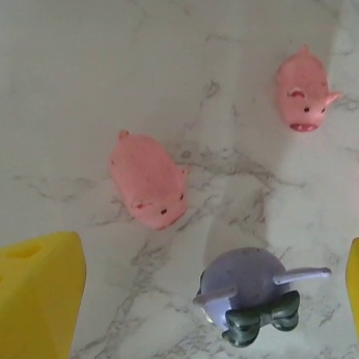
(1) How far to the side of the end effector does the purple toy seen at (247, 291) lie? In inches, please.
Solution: Probably 0.4in to the right.
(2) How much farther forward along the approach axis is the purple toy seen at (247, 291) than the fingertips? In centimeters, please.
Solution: 3.6cm or so.
